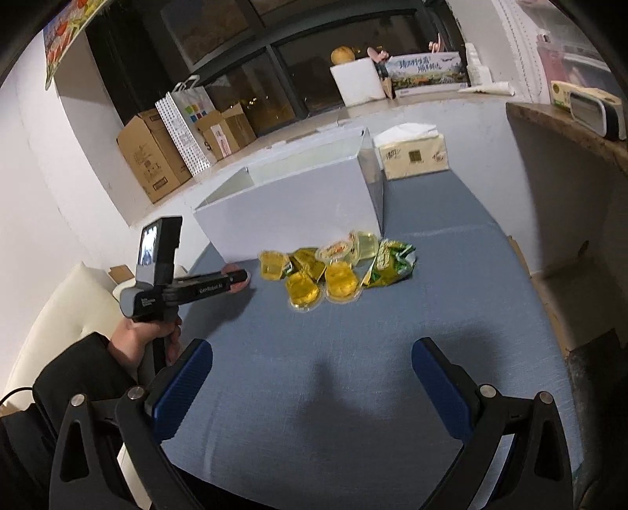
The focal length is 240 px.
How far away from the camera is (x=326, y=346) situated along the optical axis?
228 millimetres

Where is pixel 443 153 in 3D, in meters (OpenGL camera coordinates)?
(0.255, 0.225, -0.369)

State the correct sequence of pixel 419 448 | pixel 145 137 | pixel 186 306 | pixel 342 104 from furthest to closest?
pixel 342 104 > pixel 145 137 > pixel 186 306 > pixel 419 448

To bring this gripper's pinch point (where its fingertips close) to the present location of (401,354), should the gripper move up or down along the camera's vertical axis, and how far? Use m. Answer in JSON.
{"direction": "down", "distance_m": 0.035}

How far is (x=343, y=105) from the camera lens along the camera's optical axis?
87.5cm

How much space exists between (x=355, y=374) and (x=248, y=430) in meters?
0.11

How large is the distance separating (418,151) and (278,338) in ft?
1.32

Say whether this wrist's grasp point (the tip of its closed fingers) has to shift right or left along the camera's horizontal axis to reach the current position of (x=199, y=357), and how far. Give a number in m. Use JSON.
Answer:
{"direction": "left", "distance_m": 0.049}

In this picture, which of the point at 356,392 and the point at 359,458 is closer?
the point at 359,458

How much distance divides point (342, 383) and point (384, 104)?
73.0 centimetres

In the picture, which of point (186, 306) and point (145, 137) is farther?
point (145, 137)

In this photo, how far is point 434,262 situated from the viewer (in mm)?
249

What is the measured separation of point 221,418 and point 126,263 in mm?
1169

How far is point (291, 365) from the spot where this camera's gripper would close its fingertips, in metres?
0.11

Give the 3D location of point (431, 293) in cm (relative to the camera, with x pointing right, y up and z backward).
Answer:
(12.4, -2.2, -22.2)

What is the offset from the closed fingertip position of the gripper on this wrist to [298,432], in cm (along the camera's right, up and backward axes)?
(-1.1, -9.8, -4.1)

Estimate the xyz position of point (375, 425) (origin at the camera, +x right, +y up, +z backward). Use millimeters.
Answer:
(51, -118, -153)

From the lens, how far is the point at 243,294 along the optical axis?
0.34 meters

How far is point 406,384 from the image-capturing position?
169 millimetres

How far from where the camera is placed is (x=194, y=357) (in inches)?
3.54

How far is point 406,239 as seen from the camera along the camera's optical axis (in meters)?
0.30

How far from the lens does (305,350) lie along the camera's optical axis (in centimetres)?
23.2

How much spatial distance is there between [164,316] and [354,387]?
207 mm

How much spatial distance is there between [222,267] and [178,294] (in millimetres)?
209

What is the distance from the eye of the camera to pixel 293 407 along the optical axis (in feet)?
0.62

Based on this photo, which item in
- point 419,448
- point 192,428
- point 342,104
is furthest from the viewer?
point 342,104

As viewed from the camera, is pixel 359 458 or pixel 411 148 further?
pixel 411 148
